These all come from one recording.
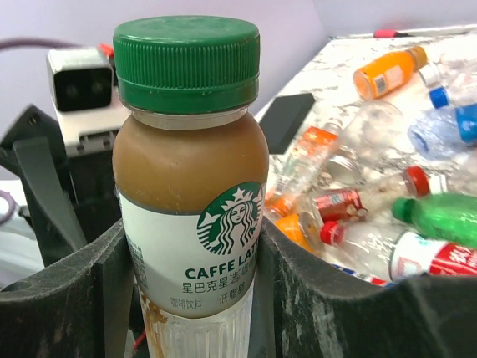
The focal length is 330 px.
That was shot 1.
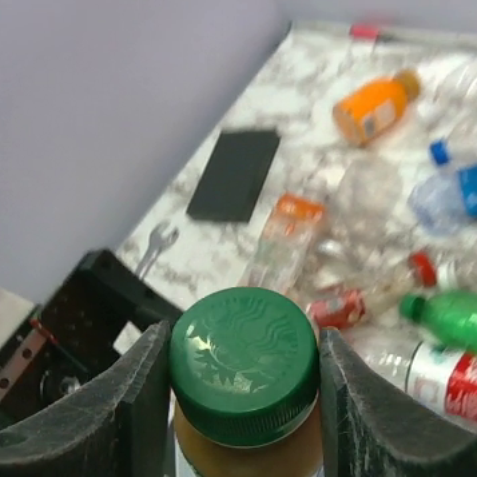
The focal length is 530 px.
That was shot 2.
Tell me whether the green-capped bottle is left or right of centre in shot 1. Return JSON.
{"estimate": "right"}
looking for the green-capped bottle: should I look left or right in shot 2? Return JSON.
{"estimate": "right"}
